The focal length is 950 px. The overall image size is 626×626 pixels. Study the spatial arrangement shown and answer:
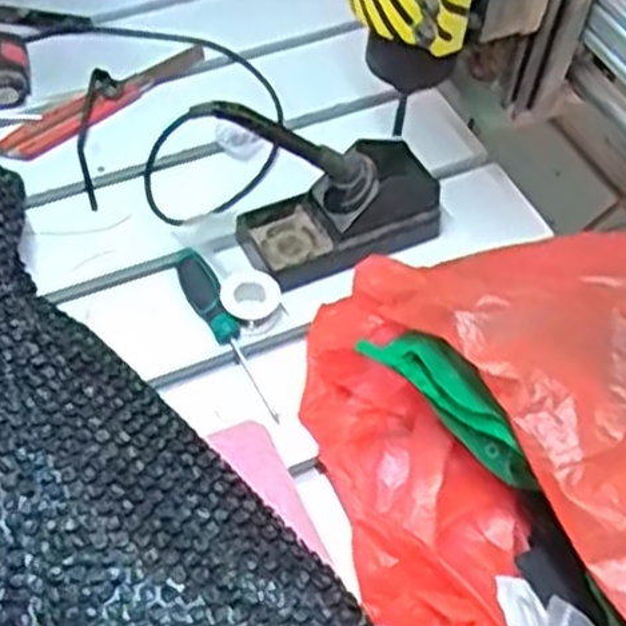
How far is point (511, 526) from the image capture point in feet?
2.059

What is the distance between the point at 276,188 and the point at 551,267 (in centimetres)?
30.6

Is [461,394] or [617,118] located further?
[617,118]

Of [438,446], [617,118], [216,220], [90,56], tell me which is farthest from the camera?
[90,56]

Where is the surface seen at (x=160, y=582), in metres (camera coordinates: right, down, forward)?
(-0.084, 0.149, 0.525)

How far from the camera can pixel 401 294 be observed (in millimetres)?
580

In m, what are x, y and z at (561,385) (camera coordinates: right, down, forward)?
(0.130, 0.038, 0.512)

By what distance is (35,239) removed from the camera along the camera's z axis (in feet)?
2.459

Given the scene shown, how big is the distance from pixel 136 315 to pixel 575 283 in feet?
1.073

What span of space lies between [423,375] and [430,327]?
3.7cm

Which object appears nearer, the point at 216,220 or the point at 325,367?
the point at 325,367

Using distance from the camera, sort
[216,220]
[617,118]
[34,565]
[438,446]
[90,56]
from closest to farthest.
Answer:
[34,565] → [438,446] → [617,118] → [216,220] → [90,56]

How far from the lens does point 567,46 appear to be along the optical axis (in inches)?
25.72

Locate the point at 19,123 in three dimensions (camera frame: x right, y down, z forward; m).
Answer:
(-0.255, -0.165, 0.813)

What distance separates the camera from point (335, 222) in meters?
0.730

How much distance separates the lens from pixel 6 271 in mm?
662

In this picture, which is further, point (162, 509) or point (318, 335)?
point (318, 335)

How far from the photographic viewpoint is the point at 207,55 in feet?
2.899

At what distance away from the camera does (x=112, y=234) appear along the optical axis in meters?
0.766

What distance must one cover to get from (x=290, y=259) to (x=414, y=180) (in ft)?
0.371

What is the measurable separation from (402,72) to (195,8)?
1.260ft

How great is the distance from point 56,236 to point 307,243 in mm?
204

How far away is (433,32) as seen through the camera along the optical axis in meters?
0.593
